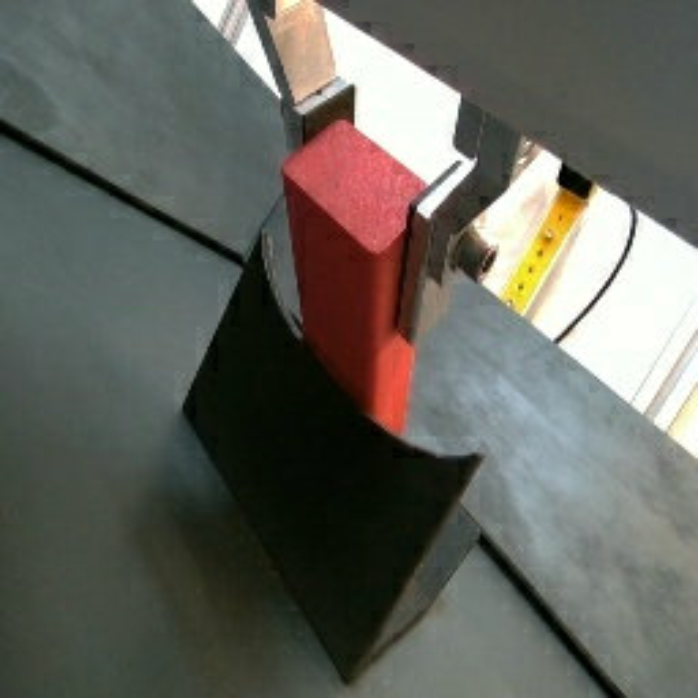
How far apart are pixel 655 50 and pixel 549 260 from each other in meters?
0.527

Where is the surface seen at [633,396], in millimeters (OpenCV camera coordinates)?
(331, 38, 478)

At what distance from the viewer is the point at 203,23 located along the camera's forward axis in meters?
0.489

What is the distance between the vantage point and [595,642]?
0.985ft

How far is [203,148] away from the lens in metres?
0.478

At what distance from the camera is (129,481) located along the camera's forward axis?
14.9 cm

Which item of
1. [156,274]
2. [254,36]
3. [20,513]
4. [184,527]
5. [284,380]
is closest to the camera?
[20,513]

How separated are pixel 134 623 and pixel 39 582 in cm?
2.4

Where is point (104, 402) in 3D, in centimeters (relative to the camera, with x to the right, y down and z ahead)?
(-9.5, 1.5, 17.1)

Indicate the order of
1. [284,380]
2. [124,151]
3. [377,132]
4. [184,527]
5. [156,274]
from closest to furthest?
[184,527] → [284,380] → [156,274] → [124,151] → [377,132]

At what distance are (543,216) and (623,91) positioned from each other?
0.566 metres

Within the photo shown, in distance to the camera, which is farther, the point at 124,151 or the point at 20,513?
the point at 124,151

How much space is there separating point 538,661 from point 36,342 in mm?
294

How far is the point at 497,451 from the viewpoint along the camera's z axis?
0.380 meters

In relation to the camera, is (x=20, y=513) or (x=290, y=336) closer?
(x=20, y=513)

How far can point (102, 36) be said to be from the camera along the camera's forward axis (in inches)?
15.08

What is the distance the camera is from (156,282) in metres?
0.308

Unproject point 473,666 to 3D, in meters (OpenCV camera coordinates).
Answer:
(0.064, 0.114, 0.204)

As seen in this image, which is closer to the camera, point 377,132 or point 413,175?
point 413,175

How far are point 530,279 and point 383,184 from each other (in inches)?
18.53

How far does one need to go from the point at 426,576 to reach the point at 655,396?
382mm

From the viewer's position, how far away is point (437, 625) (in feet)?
0.690

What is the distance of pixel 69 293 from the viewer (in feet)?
0.704
